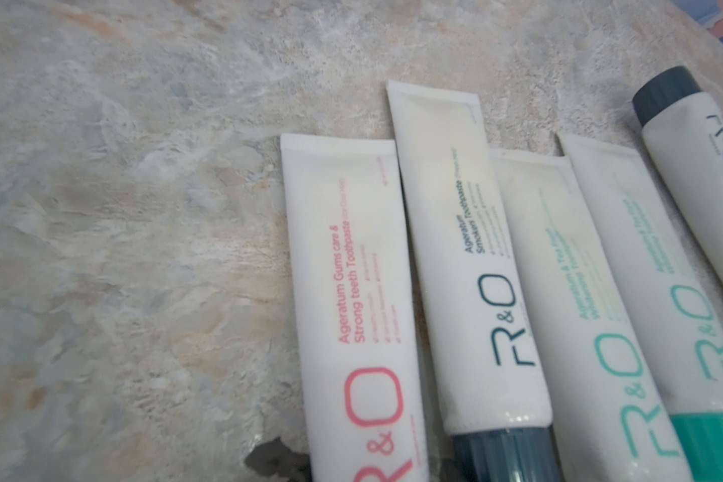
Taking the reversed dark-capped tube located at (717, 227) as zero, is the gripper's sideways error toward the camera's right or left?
left

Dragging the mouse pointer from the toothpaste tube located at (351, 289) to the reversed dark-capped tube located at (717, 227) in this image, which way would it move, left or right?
right

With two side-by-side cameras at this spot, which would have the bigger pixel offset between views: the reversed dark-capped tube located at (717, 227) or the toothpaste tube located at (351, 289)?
the toothpaste tube

